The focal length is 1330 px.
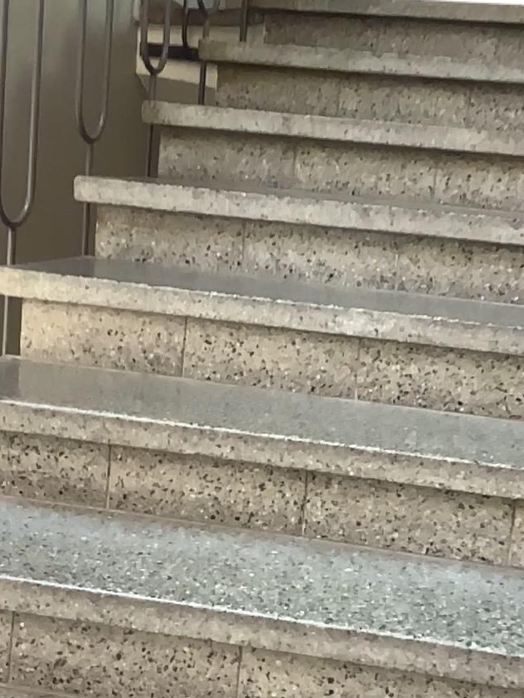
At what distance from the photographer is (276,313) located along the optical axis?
2.28 metres

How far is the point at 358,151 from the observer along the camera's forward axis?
111 inches

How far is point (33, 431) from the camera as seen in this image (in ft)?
6.67

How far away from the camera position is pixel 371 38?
10.5ft

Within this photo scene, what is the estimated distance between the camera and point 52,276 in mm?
2352

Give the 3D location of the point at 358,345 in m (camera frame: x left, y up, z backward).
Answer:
(-0.16, 0.01, -2.23)

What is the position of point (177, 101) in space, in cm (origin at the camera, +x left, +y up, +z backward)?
(19, 55, -299)

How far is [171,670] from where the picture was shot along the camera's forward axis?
1.71 meters

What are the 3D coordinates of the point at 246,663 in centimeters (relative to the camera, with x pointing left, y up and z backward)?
(2, -40, -168)

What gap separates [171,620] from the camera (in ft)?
5.53

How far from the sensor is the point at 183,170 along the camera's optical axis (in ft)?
9.30

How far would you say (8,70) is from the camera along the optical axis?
8.27 feet

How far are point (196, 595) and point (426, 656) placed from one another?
0.31m
